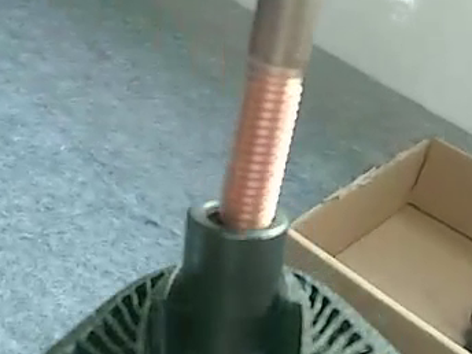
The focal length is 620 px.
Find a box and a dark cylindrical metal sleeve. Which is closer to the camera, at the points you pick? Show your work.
Box: pixel (416, 242), depth ~ 37.4 cm
Dark cylindrical metal sleeve: pixel (224, 290), depth ~ 10.3 cm
Depths: 10.3 < 37.4
Answer: dark cylindrical metal sleeve
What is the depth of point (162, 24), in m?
0.601
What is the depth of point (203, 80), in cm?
51.2
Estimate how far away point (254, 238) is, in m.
0.101
